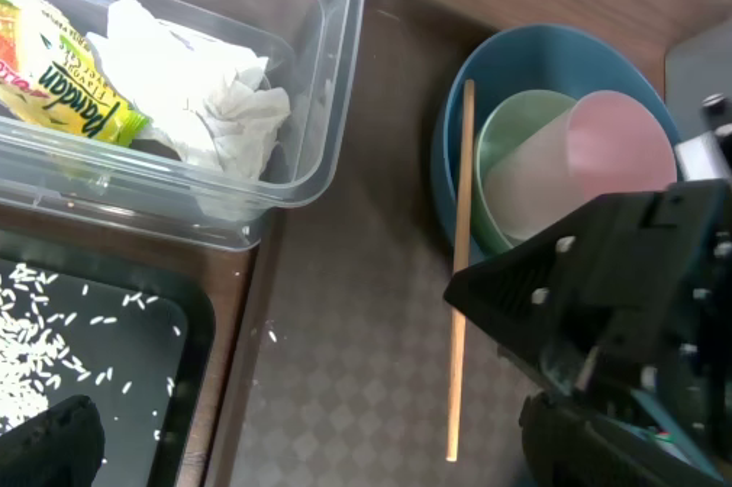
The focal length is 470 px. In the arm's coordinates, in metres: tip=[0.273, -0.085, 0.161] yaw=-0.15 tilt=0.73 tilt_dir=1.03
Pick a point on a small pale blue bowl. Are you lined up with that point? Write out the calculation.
Small pale blue bowl: at (548, 57)
Where the gripper would land, going straight down: (207, 377)
Error right in the image ~ 0.220 m
Error up in the image ~ 0.218 m
Image right, in the arm's axes = (cos(yaw), sin(yaw)) = (cos(-0.15), sin(-0.15)) = (0.989, -0.149)
Image up, in the arm's axes = (-sin(yaw), cos(yaw)) = (0.149, 0.989)
Move = error right * image right + error up * image up = 0.220 * (0.989, -0.149) + 0.218 * (0.149, 0.989) = (0.250, 0.183) m
Goal = tip + move = (0.273, -0.085) + (0.250, 0.183) = (0.523, 0.098) m
Distance to move = sqrt(0.250**2 + 0.183**2) = 0.310 m
Lined up (within 0.02 m)? 0.310 >= 0.02, so no
